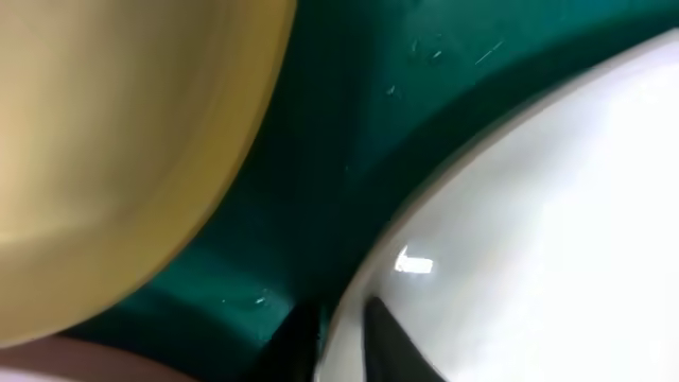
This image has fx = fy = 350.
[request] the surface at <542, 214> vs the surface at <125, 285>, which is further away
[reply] The surface at <542, 214>.
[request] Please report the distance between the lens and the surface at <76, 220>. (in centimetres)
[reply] 8.1 centimetres.
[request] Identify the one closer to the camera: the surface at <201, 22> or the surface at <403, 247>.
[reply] The surface at <201, 22>.
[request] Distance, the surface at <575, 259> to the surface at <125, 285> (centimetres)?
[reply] 11.6 centimetres.
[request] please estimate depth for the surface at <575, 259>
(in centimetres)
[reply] 10.0 centimetres.
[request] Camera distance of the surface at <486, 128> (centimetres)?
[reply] 8.3 centimetres.
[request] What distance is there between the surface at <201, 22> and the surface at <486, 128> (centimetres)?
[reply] 6.7 centimetres.
